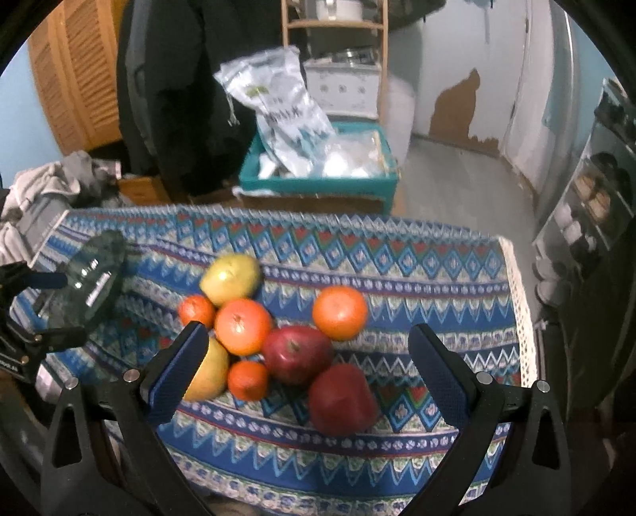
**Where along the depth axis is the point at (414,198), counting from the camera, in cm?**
101.7 cm.

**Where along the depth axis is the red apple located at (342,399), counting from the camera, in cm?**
18.2 cm.

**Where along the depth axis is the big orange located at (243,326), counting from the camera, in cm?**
24.9 cm.

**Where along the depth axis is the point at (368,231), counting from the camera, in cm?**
36.1 cm.

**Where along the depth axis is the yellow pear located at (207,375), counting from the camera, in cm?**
21.1 cm.

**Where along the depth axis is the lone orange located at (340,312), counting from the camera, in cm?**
25.7 cm.

